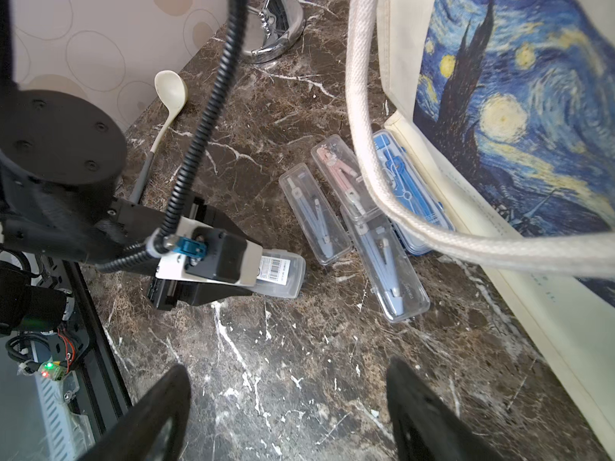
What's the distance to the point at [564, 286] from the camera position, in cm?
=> ~20.7 cm.
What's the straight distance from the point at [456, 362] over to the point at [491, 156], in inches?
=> ~6.8 in.
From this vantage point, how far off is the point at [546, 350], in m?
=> ~0.235 m.
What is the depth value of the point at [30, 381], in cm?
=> ~37.5 cm.
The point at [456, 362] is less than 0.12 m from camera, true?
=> Nope.
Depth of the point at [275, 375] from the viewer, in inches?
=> ~11.4 in.
